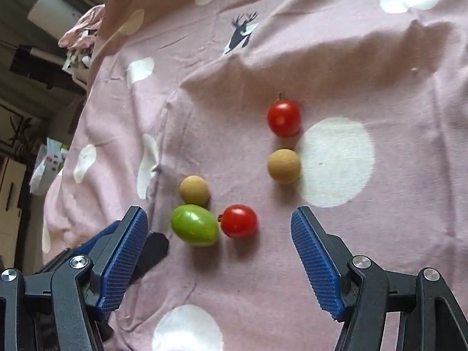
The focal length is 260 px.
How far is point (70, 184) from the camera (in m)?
0.40
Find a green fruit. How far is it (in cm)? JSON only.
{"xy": [193, 223], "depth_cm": 19.8}
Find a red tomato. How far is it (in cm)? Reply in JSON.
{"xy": [238, 219], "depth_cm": 18.6}
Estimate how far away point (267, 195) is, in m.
0.20
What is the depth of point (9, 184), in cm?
148.2
